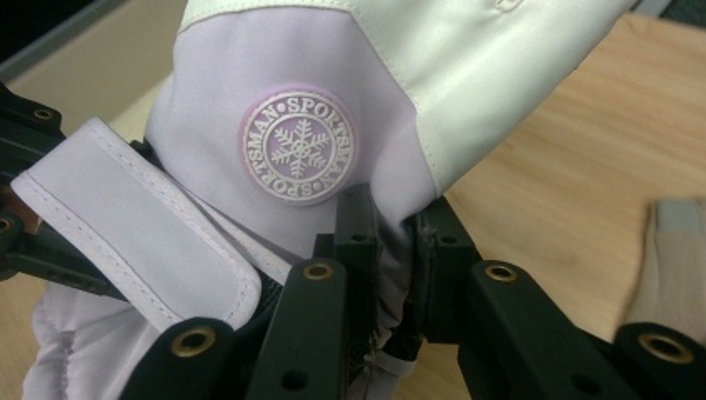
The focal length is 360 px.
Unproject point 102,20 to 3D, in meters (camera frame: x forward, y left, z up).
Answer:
(0.322, 0.224, 0.160)

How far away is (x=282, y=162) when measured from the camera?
8.5 cm

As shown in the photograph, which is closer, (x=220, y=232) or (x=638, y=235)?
(x=220, y=232)

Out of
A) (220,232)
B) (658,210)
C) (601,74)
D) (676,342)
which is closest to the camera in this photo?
(676,342)

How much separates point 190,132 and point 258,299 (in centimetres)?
4.2

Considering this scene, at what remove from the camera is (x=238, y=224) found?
0.089 m

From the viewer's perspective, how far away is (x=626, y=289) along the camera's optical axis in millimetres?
212

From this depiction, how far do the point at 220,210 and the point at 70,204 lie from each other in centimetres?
3.3

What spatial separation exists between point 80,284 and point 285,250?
54 mm

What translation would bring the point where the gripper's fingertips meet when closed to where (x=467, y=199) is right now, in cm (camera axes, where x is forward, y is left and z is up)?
(14.6, -7.3, 0.7)

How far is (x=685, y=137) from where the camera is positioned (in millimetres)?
255

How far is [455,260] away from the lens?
0.248ft

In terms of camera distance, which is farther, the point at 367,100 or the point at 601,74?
the point at 601,74

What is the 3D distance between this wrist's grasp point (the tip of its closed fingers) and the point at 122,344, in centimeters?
9.7

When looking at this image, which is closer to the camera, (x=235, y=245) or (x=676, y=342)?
(x=676, y=342)

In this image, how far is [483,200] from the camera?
0.255 m

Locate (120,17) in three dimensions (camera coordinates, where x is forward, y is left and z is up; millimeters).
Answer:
(331, 214, 168)

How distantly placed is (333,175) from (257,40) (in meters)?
0.035

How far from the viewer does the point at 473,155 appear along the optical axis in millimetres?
89

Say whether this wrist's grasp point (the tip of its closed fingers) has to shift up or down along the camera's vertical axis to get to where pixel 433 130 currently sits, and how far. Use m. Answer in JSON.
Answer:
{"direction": "up", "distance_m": 0.022}

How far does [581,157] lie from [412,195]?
0.759 ft

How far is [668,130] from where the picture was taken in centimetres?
26.0

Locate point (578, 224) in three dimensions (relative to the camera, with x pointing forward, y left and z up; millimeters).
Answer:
(236, -148, -16)

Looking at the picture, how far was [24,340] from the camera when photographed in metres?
0.256

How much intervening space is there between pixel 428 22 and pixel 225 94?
0.048 metres

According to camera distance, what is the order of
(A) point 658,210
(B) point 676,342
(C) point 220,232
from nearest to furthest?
(B) point 676,342 < (C) point 220,232 < (A) point 658,210

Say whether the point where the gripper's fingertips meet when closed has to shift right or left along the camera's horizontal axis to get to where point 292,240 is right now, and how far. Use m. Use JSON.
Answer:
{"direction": "left", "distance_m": 0.024}
